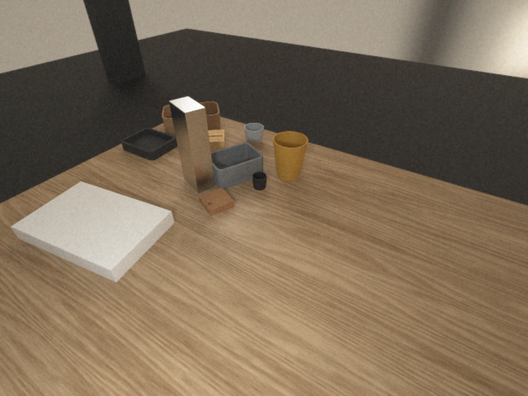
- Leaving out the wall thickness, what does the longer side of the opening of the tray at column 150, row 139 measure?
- ~11.4 cm
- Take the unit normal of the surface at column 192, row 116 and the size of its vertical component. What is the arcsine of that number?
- ~0 degrees
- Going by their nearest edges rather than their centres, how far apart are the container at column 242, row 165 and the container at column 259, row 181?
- ~1.9 cm
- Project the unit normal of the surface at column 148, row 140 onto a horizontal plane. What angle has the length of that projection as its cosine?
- ~90 degrees
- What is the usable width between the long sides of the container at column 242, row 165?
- ~8.0 cm
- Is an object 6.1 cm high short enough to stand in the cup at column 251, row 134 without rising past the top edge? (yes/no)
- No
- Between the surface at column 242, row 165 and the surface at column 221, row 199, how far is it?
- ~10.3 cm
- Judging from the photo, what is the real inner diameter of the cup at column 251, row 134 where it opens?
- ~5.3 cm
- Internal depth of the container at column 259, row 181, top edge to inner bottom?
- ~2.5 cm
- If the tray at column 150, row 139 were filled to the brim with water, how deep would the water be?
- ~1.9 cm
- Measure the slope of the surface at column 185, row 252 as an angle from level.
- ~0 degrees
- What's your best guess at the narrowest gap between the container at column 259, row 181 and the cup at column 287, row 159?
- ~4.1 cm
